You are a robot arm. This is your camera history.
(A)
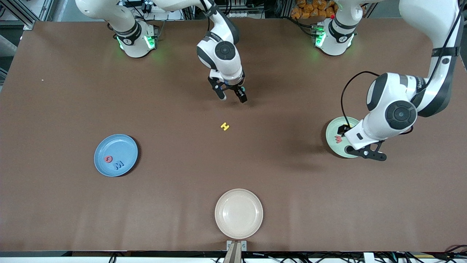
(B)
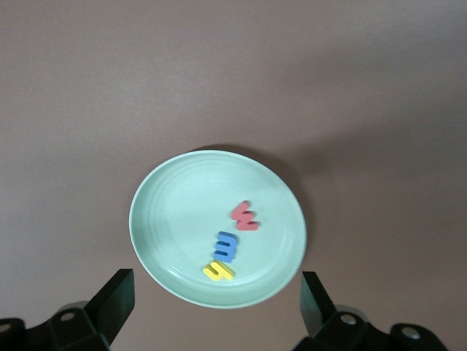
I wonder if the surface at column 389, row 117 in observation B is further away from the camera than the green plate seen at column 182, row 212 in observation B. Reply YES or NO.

NO

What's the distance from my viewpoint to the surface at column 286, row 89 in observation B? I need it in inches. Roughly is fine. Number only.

11

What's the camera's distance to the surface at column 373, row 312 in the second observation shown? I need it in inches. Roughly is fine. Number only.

14

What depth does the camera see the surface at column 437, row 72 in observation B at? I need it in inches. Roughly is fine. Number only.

10

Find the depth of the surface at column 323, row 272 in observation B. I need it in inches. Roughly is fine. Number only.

14

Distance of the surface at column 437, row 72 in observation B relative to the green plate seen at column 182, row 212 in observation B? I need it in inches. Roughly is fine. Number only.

12

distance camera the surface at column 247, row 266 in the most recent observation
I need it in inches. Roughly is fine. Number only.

14

